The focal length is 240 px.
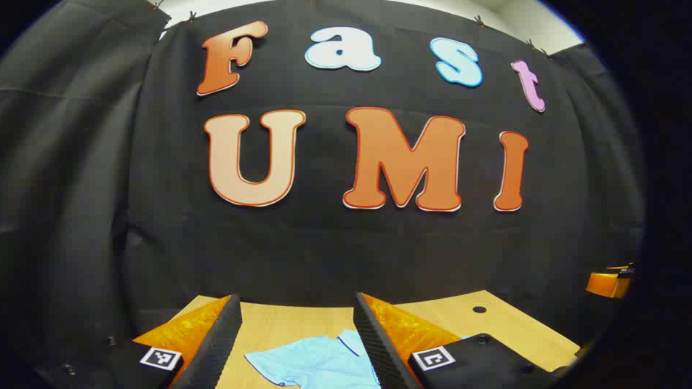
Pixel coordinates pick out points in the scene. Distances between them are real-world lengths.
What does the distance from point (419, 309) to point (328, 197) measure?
1.767 feet

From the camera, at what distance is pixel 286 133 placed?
641mm

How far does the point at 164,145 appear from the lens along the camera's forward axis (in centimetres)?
59.2

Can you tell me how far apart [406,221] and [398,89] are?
454 millimetres

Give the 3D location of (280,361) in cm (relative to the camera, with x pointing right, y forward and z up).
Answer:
(-12.4, 38.8, -43.3)

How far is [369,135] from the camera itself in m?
0.639

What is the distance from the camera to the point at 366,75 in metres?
0.639

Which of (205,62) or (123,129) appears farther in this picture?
(205,62)

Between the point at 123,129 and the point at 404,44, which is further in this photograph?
the point at 404,44

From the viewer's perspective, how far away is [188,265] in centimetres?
63.0

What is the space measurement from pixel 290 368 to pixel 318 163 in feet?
1.987

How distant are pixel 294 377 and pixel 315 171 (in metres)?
0.599

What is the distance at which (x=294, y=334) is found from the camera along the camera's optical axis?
1.710 feet

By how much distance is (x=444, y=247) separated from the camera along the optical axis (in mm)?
685

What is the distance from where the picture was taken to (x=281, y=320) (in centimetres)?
58.8

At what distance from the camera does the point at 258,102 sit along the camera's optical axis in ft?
2.089

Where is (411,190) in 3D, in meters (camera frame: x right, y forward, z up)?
(0.189, 0.654, 0.015)

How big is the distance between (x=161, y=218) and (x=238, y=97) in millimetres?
526

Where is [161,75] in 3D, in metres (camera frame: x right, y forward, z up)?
(-0.656, 0.559, 0.539)

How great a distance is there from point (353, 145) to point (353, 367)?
25.67 inches
